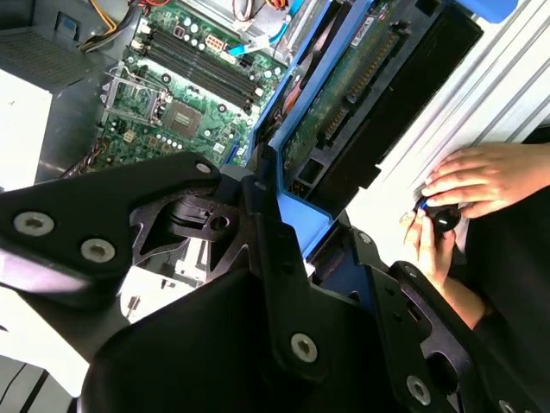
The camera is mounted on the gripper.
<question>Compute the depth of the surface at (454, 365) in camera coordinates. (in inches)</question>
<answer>I'd say 3.8 in.</answer>
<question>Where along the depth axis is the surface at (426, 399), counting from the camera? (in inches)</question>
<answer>Around 2.7 in.</answer>
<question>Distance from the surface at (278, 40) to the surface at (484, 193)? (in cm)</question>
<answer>33.2 cm</answer>
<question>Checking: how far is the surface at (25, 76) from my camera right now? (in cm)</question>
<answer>The surface at (25, 76) sits about 27.9 cm away.</answer>
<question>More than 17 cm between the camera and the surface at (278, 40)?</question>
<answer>Yes</answer>
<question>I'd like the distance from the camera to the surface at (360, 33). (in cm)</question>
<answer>Estimated at 12.6 cm.</answer>
